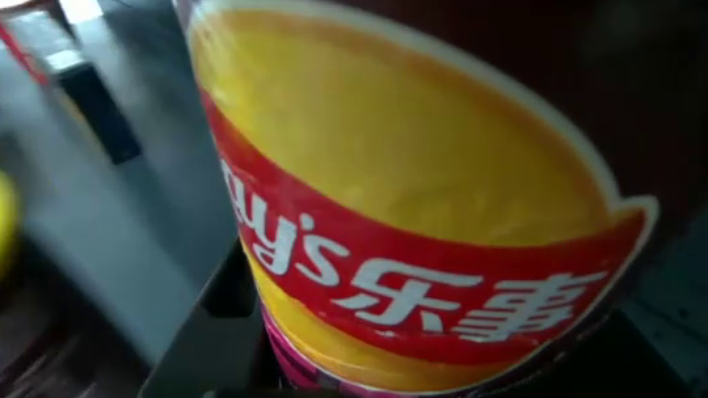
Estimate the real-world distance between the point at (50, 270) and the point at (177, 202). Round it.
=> 5 inches
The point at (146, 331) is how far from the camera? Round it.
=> 13 inches.
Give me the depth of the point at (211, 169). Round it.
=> Maybe 18 inches.
